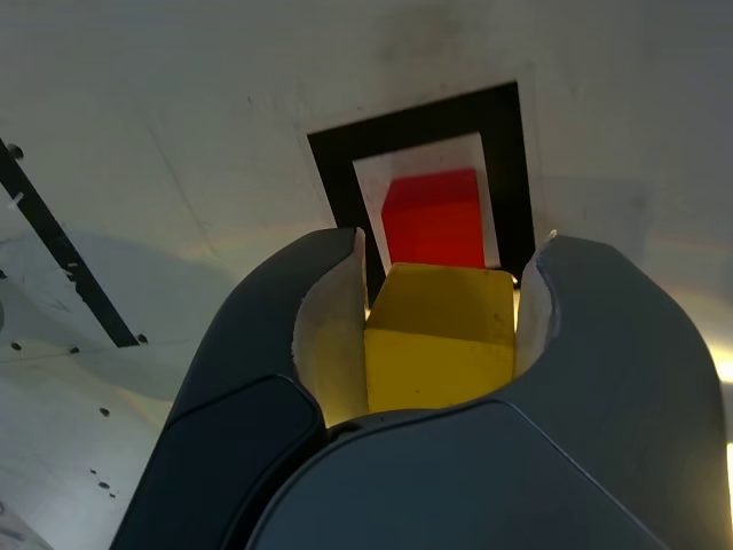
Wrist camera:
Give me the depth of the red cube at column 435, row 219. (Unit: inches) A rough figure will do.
The distance from the camera to the red cube at column 435, row 219 is 7 inches.
